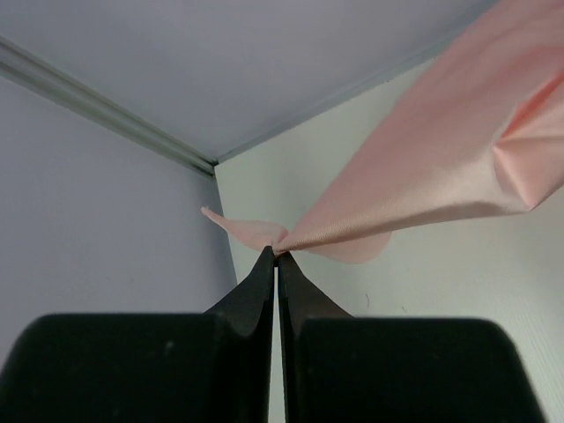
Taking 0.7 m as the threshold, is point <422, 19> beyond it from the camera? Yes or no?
no
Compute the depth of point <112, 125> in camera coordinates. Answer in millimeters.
roughly 517 mm
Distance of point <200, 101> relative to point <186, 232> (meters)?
roughly 0.220 m
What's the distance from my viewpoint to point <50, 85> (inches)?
roughly 16.9 in
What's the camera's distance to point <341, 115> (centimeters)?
roughly 61.4 cm
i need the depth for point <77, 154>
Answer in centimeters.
roughly 45.0 cm
